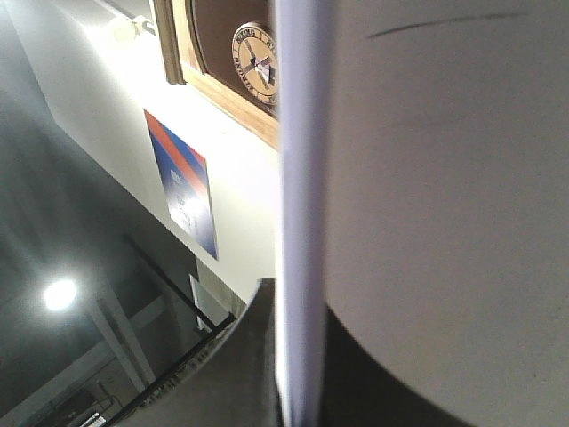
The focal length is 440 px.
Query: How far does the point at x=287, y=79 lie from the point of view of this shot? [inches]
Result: 2.6
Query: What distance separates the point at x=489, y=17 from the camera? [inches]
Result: 12.2
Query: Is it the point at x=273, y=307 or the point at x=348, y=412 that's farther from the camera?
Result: point at x=273, y=307
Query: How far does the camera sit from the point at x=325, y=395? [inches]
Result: 2.6
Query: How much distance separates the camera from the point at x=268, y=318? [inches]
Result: 3.7
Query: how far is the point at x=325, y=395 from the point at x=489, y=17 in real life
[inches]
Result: 12.6
